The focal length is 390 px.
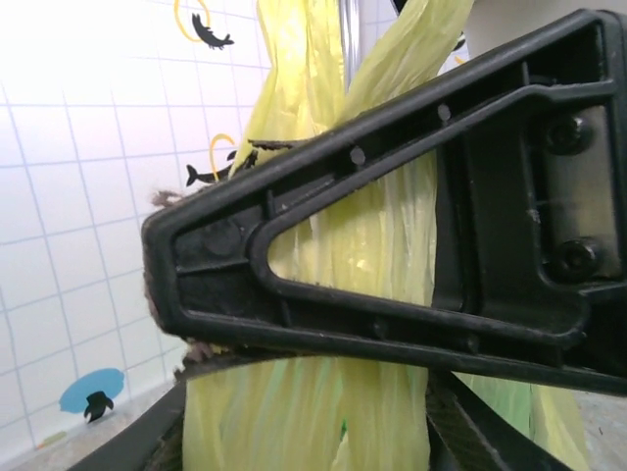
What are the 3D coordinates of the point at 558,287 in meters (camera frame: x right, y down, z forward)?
(0.046, 0.009, 0.070)

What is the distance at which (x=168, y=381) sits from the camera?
26.13 inches

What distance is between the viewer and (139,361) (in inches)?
24.76

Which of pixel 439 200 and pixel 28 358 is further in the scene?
pixel 28 358

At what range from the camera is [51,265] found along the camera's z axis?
523 millimetres

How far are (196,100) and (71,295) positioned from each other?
1.187 ft

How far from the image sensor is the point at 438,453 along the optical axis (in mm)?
78

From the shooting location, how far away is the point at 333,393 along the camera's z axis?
0.245 ft

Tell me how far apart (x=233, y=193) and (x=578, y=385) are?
6.9 cm

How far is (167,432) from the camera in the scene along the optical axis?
2.43 inches

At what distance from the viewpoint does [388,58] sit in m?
0.069

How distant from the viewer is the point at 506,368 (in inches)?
2.57

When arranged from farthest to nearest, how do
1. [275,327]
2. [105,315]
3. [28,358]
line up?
[105,315] > [28,358] > [275,327]

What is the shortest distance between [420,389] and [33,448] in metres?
0.666

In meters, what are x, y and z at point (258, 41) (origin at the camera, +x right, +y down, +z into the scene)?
(-0.102, -0.366, 0.716)

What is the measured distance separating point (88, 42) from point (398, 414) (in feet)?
2.066

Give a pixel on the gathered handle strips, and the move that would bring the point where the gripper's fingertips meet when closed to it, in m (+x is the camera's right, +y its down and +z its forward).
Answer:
(313,412), offset (-0.001, 0.002, -0.020)

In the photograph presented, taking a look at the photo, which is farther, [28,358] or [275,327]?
[28,358]
